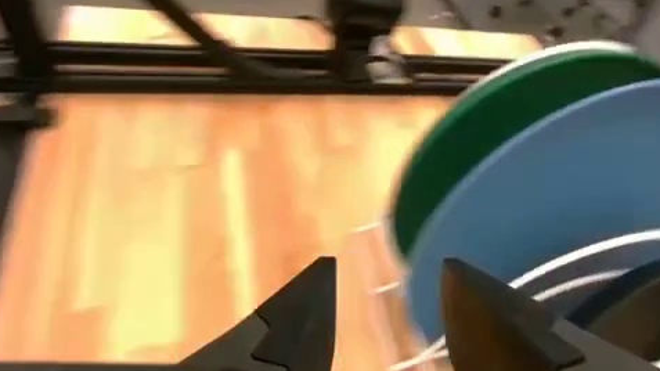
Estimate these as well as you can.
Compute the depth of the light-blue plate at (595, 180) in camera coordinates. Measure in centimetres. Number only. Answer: 26.8
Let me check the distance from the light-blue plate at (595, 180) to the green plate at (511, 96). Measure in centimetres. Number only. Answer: 7.5
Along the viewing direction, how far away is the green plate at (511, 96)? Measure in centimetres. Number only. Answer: 28.8
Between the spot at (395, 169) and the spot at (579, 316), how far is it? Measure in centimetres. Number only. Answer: 27.8
